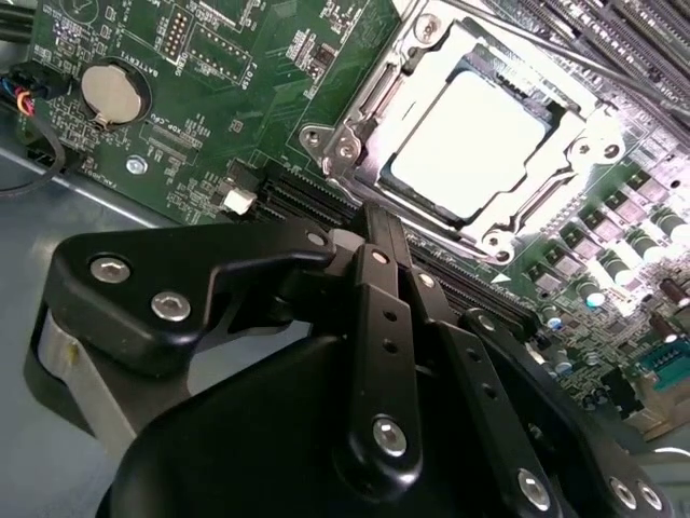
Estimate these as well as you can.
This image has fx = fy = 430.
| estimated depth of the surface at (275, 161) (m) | 0.16 |
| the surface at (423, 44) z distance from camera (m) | 0.13 |
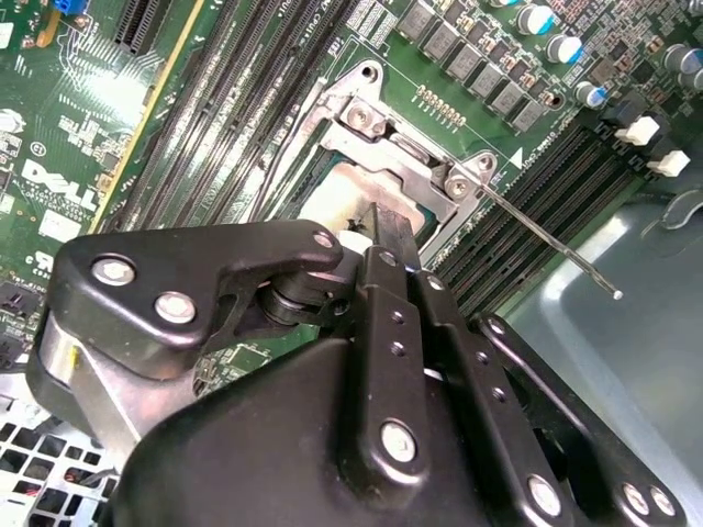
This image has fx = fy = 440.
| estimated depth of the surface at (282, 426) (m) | 0.06 |
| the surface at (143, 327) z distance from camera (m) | 0.06 |
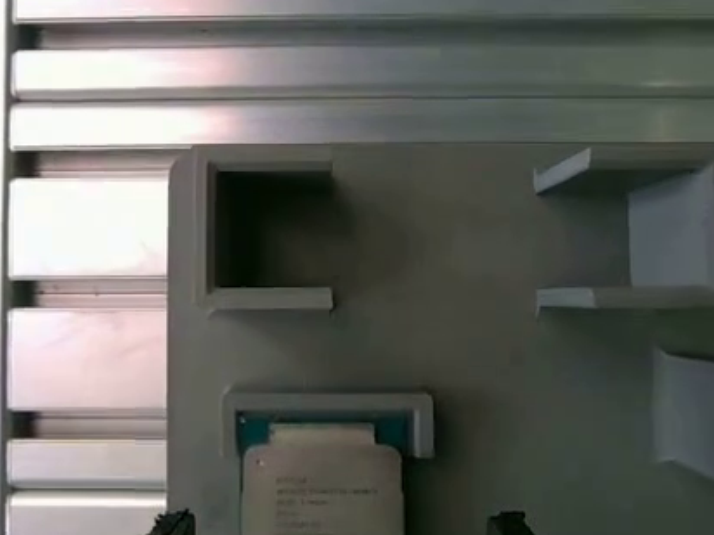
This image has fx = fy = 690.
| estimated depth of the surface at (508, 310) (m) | 0.20 |
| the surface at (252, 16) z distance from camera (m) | 0.21 |
